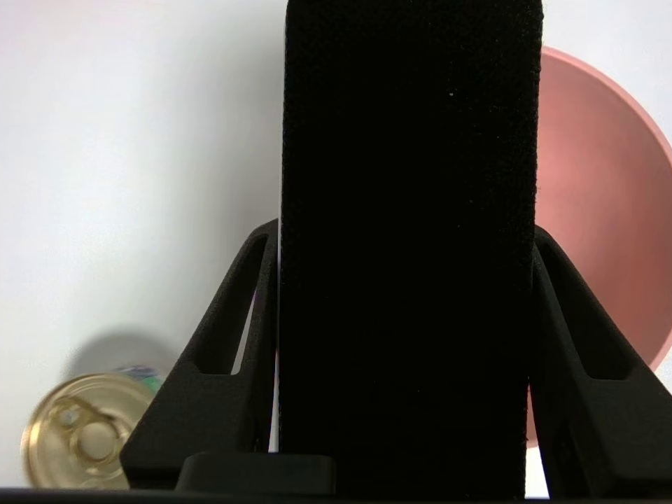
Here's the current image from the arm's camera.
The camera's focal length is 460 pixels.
### I'd like the distance from the camera to the surface at 64,124. Reply in plain English.
Close to 0.260m.

### Compute the depth of the surface at 111,161 in camera coordinates. Reply in plain English.
I'd estimate 0.257m.

### What's the distance between the surface at 111,161 and the surface at 27,103? Reply in plain English.
I get 0.060m.

### Along the viewing direction, how far away is the surface at 25,337? Reply in plain English.
0.249m or so.

### How far does the surface at 33,154 lie from the point of view of this shot? Reply in plain English.
I'd say 0.259m.

### I need the actual distance from the surface at 25,337 to the surface at 33,154, not the on-screen one. Reply in plain English.
Around 0.101m, point to point.

### Next, the distance between the surface at 11,138 and the surface at 495,78. Reply in plain English.
Around 0.274m, point to point.

